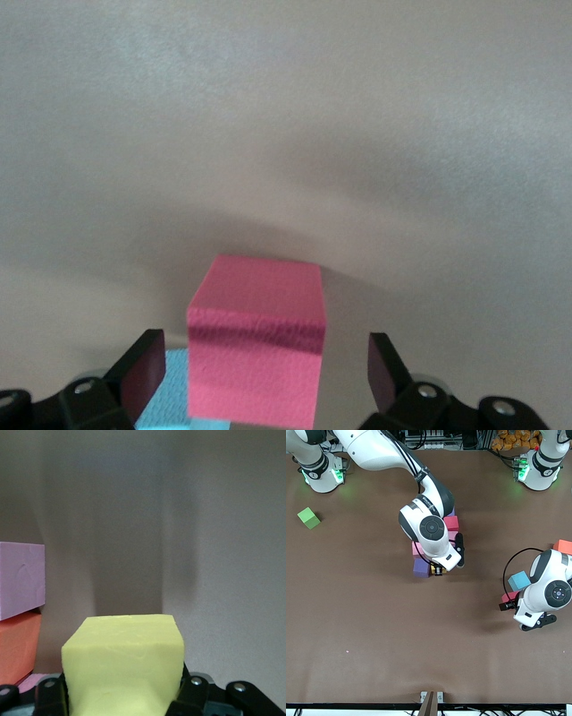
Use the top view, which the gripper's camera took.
**Is the light blue block at (165, 394) right of the gripper or left of it?**
left

**Which way is the pinkish-red block at (258, 345) from the fingertips, left or right, and how far (cm)?**
left: 0.3 centimetres

**Quick one: in the hand's frame, is the pinkish-red block at (258, 345) up or down from the tool line, and how far (cm)?**
up: 0.9 centimetres

**What distance is the light blue block at (165, 394) from the camera at (cm)?**
18.6 centimetres

